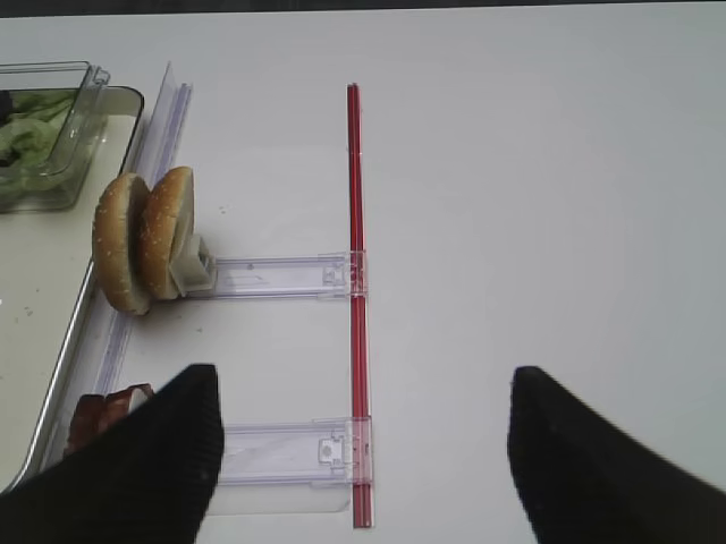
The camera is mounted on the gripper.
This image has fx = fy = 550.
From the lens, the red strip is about 319 mm away.
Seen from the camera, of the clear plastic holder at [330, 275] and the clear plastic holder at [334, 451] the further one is the clear plastic holder at [330, 275].
